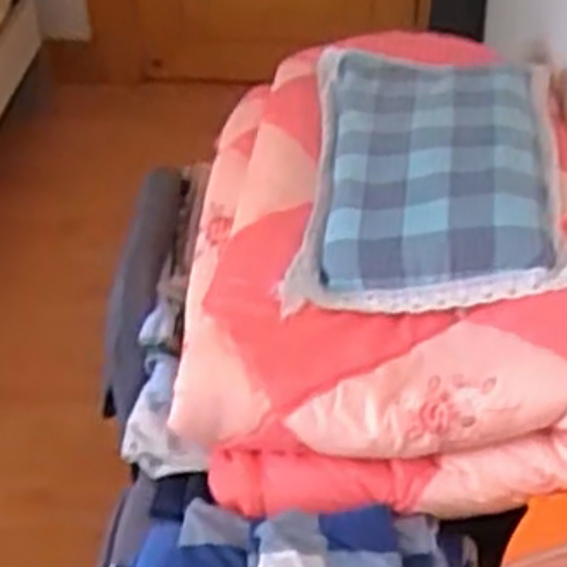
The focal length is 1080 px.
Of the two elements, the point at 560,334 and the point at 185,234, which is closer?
the point at 560,334

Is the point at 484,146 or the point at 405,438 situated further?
the point at 484,146

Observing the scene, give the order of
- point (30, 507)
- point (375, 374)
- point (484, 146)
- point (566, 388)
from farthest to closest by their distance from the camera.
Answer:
point (30, 507) → point (484, 146) → point (375, 374) → point (566, 388)

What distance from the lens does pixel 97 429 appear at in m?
2.34

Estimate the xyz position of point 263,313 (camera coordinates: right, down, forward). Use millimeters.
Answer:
(-22, 35, 1254)

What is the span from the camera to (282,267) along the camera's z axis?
4.263ft

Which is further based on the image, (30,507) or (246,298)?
(30,507)

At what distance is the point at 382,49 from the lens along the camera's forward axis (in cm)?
173.5

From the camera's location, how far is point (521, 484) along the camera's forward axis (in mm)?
1167

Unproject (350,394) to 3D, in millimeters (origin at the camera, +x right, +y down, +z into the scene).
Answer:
(75, 126, 1208)

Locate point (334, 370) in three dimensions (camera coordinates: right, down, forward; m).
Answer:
(0.057, 0.097, 1.189)

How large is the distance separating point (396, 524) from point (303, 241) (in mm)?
384

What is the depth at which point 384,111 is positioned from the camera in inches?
59.06

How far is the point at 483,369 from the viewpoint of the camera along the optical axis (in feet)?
3.72

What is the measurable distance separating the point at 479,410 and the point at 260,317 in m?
0.28

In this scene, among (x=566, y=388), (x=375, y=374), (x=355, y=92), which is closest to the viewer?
(x=566, y=388)

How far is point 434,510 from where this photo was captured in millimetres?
1197

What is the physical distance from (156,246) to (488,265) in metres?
0.56

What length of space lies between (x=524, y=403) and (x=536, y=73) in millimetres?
738

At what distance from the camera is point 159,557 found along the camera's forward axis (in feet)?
3.77

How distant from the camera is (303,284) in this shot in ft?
4.25

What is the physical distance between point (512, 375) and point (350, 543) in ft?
0.81

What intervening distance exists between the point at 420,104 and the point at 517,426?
1.803 feet
